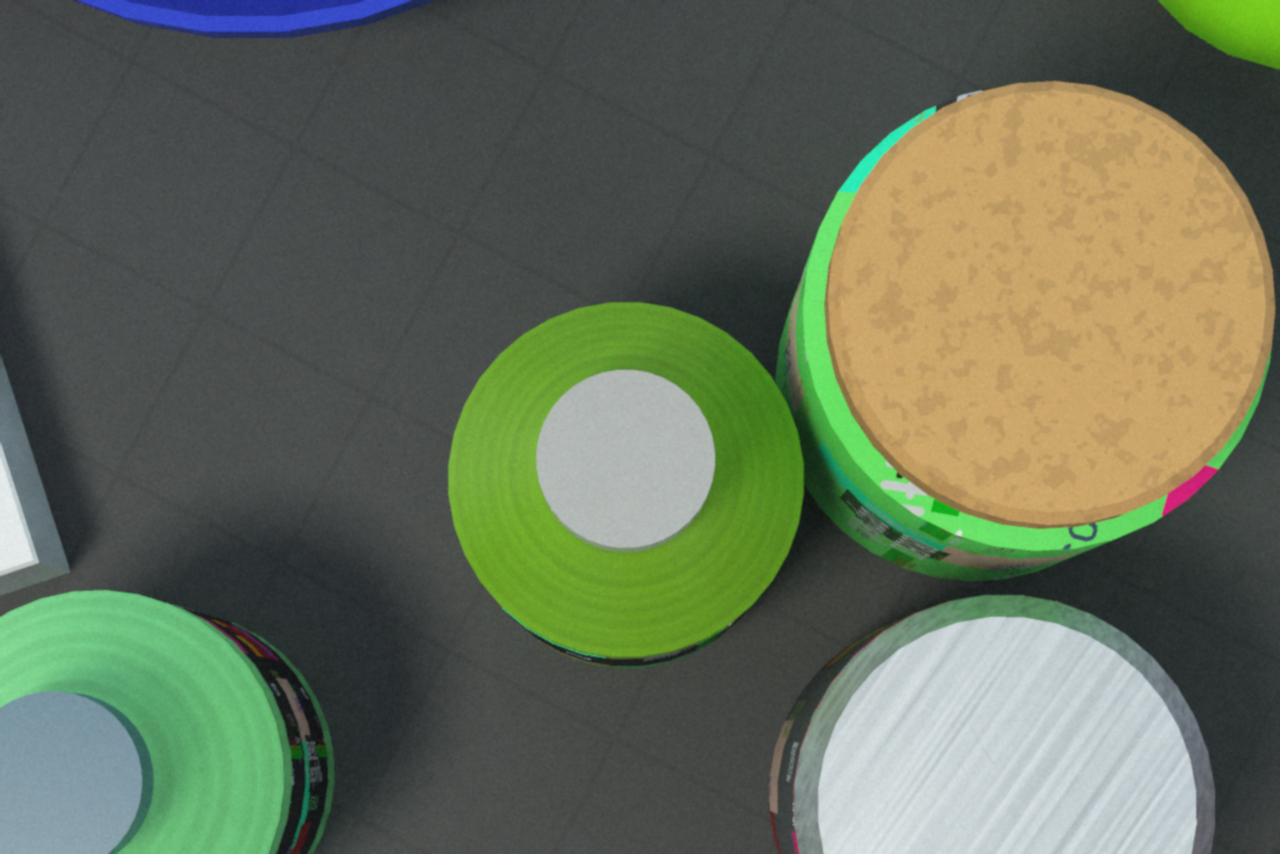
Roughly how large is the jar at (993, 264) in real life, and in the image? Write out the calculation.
Real size ≈ 8.1 cm
Opposite edges: (929, 109), (1109, 540)
Apparent size = √((1109 − 929)² + (540 − 109)²) = 467 px
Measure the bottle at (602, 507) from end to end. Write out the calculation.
Real size ≈ 6.4 cm
Opposite edges: (512, 616), (739, 343)
Apparent size = √((739 − 512)² + (616 − 343)²) = 355 px
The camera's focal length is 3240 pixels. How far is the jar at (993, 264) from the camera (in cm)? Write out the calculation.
Distance = focal length × real size ÷ apparent size = 3240 × 8.1 ÷ 467 = 56.2 cm
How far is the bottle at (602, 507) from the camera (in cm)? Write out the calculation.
Distance = focal length × real size ÷ apparent size = 3240 × 6.4 ÷ 355 = 58.4 cm
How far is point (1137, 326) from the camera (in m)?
0.55
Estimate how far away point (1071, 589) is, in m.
0.68
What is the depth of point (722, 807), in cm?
67.2
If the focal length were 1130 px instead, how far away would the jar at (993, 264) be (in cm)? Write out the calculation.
Distance = focal length × real size ÷ apparent size = 1130 × 8.1 ÷ 467 = 19.6 cm
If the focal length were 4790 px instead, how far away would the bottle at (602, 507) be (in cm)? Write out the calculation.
Distance = focal length × real size ÷ apparent size = 4790 × 6.4 ÷ 355 = 86.4 cm
